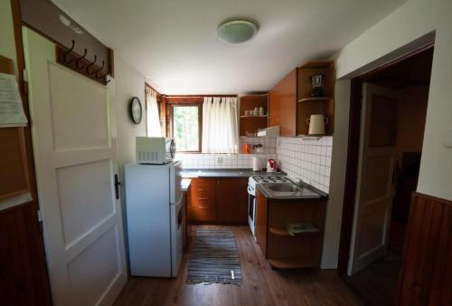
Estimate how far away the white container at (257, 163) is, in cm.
321.1
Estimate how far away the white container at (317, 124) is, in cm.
172.5
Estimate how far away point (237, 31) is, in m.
1.23
